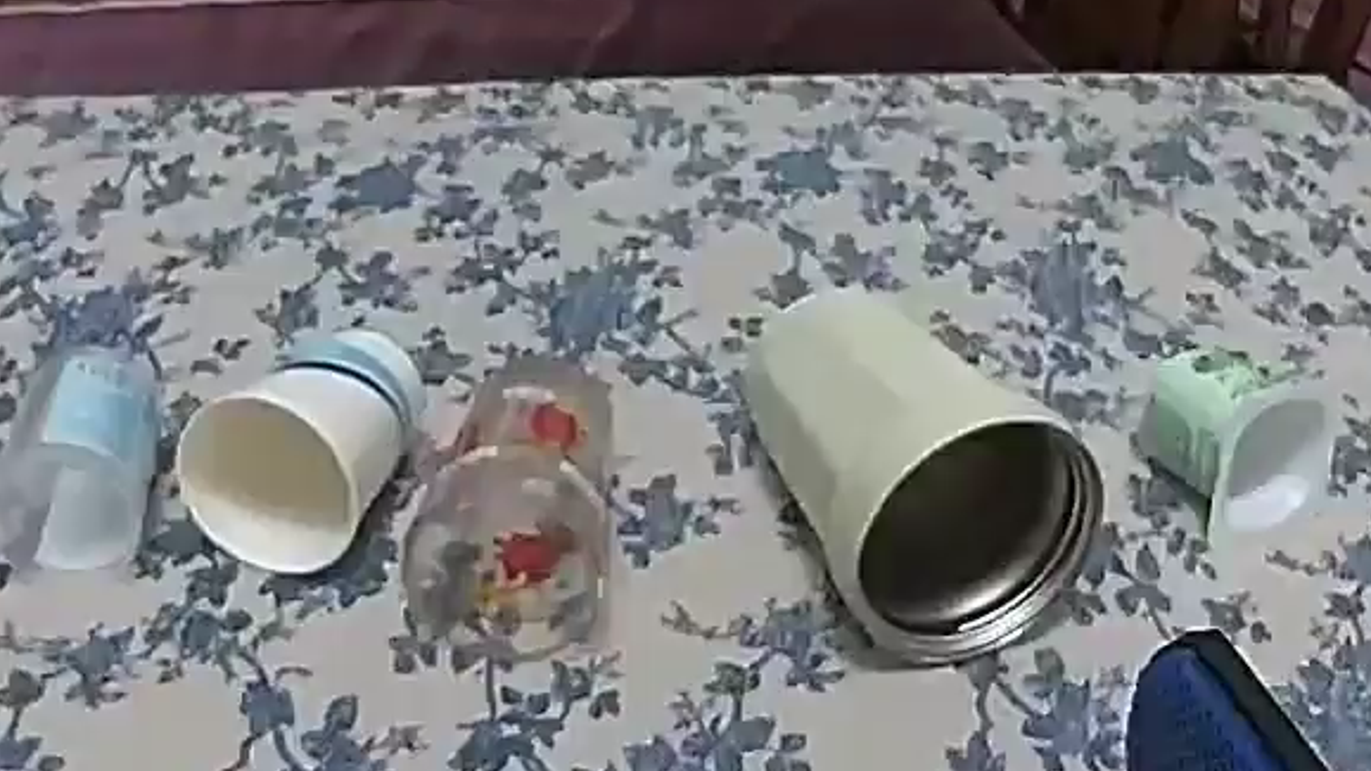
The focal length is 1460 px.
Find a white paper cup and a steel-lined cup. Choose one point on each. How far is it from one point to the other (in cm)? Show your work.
White paper cup: at (281, 470), depth ≈ 50.1 cm
Steel-lined cup: at (952, 501), depth ≈ 49.2 cm
Difference in the image plane ≈ 23.5 cm
Depth difference = 50.1 - 49.2 = 0.9 cm
Total distance = √(difference in the image plane² + depth difference²) = √(23.5² + 0.9²) = 23.5 cm
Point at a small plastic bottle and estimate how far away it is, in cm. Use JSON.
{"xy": [69, 492], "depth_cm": 49.3}
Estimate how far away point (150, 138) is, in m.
0.856
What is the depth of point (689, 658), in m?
0.467
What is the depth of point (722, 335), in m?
0.651
